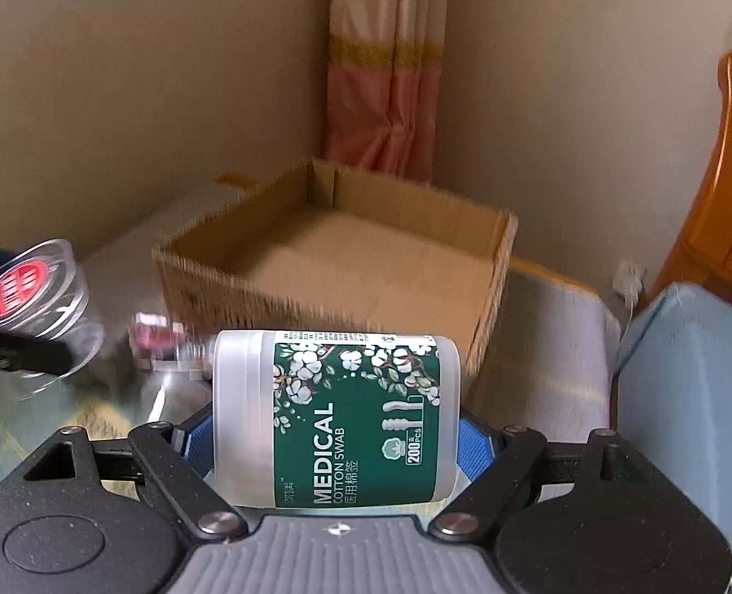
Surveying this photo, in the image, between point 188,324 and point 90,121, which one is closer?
point 188,324

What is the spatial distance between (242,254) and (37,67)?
333 mm

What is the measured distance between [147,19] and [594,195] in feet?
3.463

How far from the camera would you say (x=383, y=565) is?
0.048 metres

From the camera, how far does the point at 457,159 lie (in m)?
1.059

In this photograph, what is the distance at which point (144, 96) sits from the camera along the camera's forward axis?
434 millimetres

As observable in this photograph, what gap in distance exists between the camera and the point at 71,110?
0.342 metres

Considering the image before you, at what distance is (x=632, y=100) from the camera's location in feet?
2.450

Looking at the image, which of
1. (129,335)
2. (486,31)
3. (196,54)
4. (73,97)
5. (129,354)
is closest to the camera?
(129,354)

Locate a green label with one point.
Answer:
(336,412)

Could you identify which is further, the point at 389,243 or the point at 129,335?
the point at 389,243

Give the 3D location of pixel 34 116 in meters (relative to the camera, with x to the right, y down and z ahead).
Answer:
(-0.362, -0.208, 0.298)

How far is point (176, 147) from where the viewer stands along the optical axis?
1.738 ft

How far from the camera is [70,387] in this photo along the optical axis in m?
0.261

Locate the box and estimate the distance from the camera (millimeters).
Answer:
(347, 260), 406 millimeters

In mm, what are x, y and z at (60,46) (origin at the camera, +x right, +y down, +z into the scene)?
(-333, -288, 284)

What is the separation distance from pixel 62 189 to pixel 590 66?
42.77 inches

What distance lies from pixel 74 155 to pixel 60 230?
0.097m

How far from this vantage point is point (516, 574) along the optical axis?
0.042 metres
